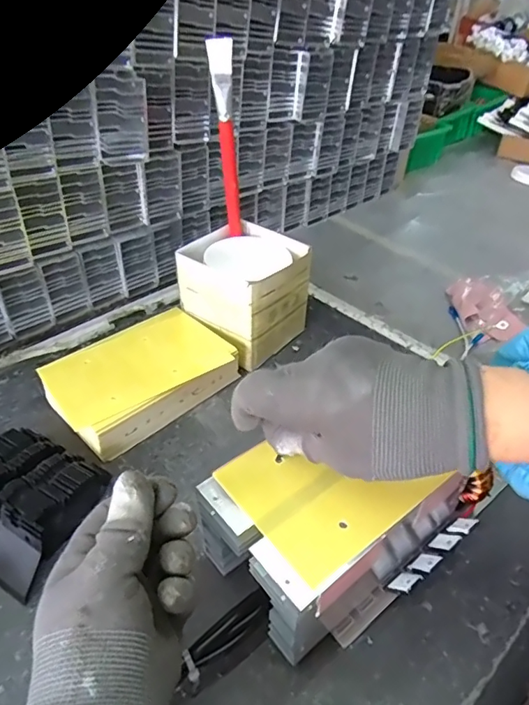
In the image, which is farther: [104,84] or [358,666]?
[104,84]

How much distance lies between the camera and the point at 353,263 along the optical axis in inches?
29.90

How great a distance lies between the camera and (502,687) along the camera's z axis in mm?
321

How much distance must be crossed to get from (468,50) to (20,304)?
1.650 meters

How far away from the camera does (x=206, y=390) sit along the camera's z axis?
0.508 meters

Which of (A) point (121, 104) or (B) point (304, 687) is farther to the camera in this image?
(A) point (121, 104)

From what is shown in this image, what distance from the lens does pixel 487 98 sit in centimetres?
152.3

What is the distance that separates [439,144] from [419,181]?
14.7 centimetres

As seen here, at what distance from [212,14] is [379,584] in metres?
0.580

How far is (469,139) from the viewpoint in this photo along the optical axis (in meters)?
1.350

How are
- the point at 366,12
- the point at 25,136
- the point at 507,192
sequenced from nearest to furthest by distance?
1. the point at 25,136
2. the point at 366,12
3. the point at 507,192

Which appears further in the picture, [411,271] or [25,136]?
[411,271]

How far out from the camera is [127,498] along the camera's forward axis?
0.895 ft

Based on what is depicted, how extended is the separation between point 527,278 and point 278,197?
387 mm

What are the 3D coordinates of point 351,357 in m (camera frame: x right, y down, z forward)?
(0.049, 0.003, 0.282)

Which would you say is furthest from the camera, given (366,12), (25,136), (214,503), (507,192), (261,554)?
(507,192)

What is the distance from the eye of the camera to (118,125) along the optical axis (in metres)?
0.541

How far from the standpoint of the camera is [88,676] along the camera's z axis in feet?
0.712

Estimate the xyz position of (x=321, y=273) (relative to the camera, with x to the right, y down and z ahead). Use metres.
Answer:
(0.083, -0.116, 0.730)

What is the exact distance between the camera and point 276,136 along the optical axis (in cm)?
72.4

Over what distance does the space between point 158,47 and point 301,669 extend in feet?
1.914

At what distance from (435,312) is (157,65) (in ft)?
1.465

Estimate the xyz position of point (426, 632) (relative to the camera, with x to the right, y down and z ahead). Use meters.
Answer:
(0.111, 0.193, 0.344)
